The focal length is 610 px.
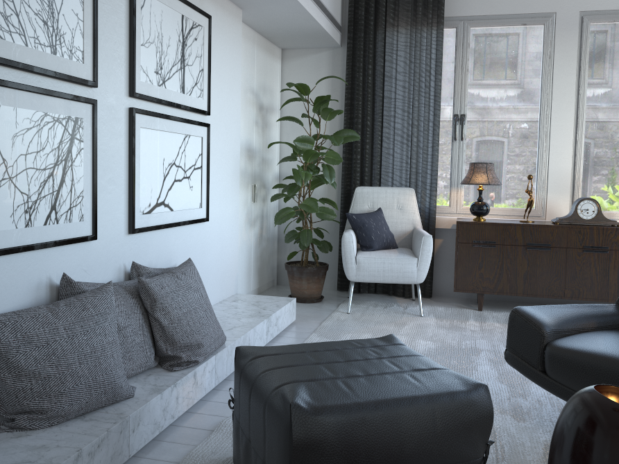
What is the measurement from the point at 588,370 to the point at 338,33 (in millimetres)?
3316

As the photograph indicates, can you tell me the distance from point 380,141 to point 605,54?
1668 millimetres

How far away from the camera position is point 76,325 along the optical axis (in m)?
1.91

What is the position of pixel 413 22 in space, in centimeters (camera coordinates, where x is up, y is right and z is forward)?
(153, 76, 445)

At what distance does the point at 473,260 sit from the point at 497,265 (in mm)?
158

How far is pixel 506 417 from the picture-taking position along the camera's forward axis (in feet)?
7.68

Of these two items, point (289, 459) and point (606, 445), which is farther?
point (289, 459)

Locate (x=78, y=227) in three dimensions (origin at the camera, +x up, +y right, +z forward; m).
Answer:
(0.02, -0.83, 2.20)

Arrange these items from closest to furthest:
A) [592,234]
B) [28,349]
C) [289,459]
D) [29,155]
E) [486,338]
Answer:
[289,459] → [28,349] → [29,155] → [486,338] → [592,234]

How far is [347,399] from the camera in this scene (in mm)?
1481

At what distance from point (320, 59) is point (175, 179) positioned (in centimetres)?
229

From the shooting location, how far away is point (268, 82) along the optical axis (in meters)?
4.57

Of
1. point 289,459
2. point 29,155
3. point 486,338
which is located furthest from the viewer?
point 486,338

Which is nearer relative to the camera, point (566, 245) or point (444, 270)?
point (566, 245)

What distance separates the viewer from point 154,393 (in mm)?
2075

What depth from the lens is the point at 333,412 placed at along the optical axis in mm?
1438

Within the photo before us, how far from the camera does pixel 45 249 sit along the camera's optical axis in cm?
205

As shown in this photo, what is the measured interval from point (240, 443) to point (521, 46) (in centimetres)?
372

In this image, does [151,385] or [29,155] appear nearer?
[29,155]

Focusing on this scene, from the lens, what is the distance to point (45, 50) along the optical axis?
1.97 metres

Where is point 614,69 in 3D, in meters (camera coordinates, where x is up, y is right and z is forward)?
(1.14, 2.13, 4.30)

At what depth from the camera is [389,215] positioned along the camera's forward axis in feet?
14.6

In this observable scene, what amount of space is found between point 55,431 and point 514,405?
5.57 feet
